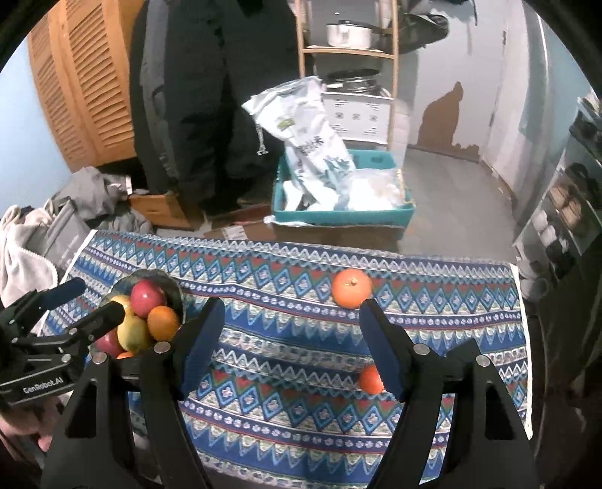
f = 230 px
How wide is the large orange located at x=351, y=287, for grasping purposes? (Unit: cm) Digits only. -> 6.3
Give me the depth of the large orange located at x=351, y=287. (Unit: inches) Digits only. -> 13.1
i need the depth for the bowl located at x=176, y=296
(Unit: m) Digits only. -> 0.373
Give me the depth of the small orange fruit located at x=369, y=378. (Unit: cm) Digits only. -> 26.0
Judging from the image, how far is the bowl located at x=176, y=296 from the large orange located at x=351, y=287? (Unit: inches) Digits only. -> 11.8
